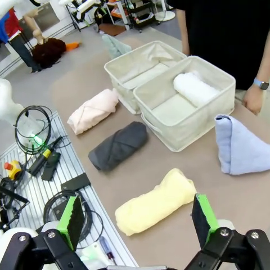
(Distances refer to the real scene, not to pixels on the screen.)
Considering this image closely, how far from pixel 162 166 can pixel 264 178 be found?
1.059 feet

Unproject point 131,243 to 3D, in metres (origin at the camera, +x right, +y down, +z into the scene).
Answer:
(-0.010, 0.305, 0.518)

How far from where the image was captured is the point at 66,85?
3.415 ft

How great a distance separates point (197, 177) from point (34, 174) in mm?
777

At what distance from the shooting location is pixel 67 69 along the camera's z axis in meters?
2.919

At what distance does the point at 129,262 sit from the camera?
23.67 inches

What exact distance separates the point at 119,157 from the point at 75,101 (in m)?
0.436

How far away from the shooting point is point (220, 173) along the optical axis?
0.563 meters

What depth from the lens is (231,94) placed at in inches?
23.23

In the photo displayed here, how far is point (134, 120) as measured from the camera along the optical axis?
77.2 centimetres

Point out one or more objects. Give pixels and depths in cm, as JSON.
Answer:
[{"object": "blue cone", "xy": [243, 146], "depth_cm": 47.2}, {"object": "yellow roll", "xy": [153, 203], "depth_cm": 49.8}]

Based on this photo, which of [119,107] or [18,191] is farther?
[18,191]

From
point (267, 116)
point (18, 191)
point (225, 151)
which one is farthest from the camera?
point (267, 116)

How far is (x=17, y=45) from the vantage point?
8.853 ft

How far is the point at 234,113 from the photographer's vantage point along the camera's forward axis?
66.0cm

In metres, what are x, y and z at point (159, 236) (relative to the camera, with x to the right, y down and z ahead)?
(0.066, 0.280, 0.510)

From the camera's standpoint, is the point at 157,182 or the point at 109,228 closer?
the point at 157,182

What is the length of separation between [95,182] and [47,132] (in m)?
0.553
